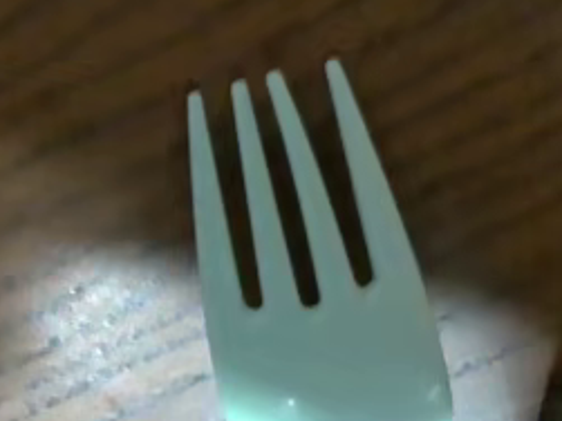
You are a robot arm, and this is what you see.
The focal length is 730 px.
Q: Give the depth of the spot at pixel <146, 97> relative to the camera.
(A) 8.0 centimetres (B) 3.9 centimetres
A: A
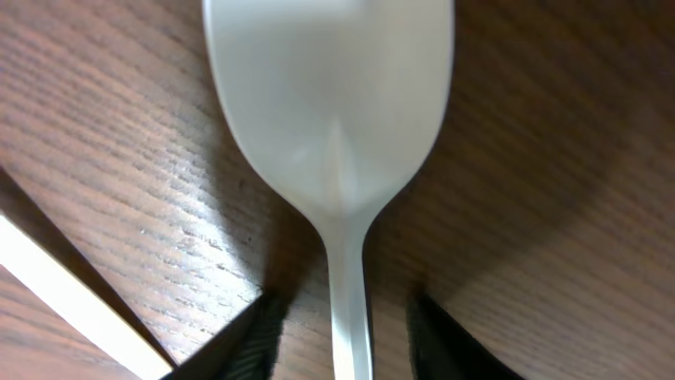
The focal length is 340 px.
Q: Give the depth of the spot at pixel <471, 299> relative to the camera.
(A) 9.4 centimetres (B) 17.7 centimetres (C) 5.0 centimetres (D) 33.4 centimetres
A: A
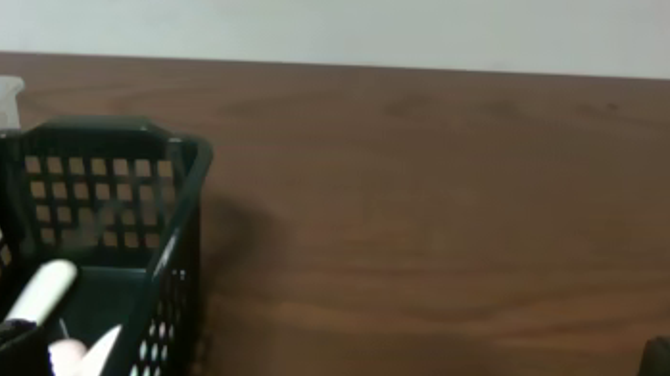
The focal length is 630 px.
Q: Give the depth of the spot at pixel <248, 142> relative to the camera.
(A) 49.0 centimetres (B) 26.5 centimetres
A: A
